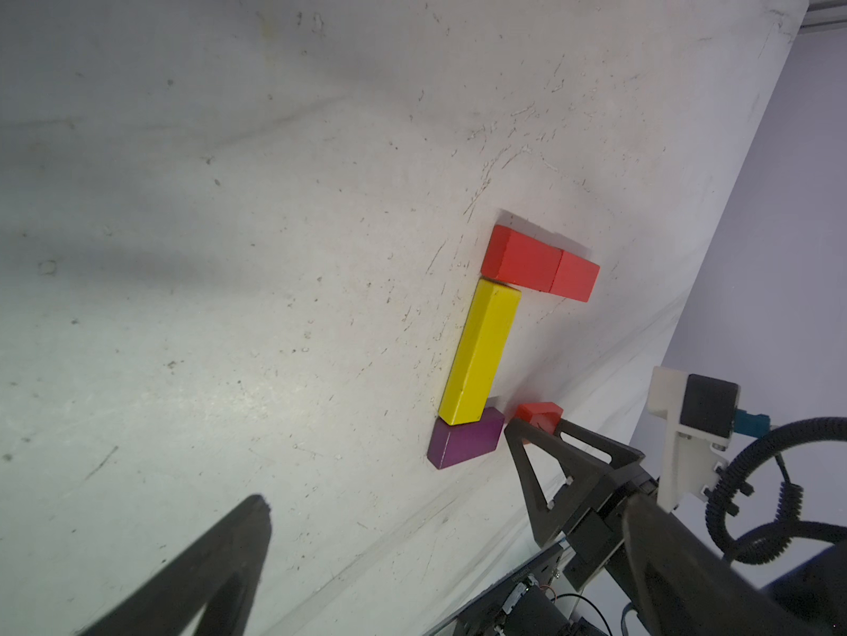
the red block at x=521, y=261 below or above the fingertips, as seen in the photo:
above
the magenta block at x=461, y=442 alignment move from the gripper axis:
right: 1 centimetre, down: 9 centimetres
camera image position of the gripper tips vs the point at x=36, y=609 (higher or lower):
higher
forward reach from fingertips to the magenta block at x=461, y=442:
12 centimetres
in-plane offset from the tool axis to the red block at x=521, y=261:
right: 4 centimetres, up: 2 centimetres
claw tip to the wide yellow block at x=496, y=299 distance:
14 centimetres
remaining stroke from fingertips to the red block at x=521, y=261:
15 centimetres
